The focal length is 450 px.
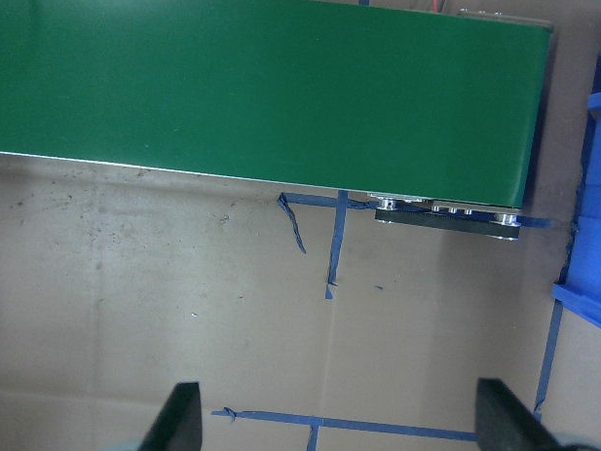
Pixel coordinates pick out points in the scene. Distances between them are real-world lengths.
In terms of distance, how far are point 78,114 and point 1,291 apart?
23.2 centimetres

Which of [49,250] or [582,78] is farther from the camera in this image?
[49,250]

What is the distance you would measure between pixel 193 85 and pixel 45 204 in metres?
0.218

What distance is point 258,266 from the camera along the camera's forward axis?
18.60 inches

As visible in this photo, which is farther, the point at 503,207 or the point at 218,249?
the point at 218,249

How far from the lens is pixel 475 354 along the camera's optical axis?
47.8 centimetres

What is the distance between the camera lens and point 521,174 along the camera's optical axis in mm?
383

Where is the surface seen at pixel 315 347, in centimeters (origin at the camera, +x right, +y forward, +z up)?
(1.6, 48.2, -13.0)

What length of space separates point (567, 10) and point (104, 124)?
0.444 m

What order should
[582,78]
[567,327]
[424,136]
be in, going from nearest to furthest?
[424,136] → [582,78] → [567,327]

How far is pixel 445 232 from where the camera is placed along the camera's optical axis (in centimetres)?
46.2

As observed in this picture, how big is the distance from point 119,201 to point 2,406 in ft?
0.892

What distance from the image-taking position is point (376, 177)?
38.6 cm

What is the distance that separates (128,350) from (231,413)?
0.432 ft

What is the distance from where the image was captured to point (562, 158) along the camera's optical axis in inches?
17.63

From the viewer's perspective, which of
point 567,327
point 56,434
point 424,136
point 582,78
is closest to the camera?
point 424,136

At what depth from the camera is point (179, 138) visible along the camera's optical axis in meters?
0.387

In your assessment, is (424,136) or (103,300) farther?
(103,300)

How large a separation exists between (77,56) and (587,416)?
0.620m

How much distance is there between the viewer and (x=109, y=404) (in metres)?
0.498

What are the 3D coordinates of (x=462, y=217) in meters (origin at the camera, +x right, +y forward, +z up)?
(0.145, 0.401, 0.007)

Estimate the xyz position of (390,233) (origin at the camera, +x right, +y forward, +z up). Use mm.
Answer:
(92, 464, -8)

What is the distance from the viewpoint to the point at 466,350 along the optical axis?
0.478 metres
